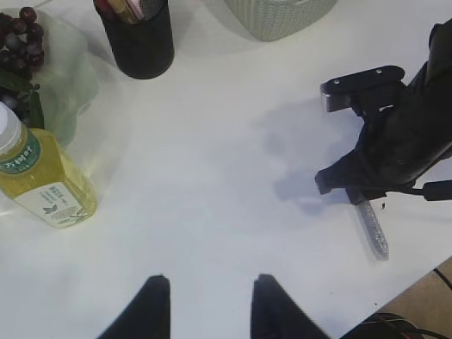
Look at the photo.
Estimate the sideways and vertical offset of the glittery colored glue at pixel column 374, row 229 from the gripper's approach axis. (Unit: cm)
It's 19.0 cm right and 14.0 cm down in the gripper's frame.

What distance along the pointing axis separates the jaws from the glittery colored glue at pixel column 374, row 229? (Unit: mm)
Roughly 336 mm ahead of the tips.

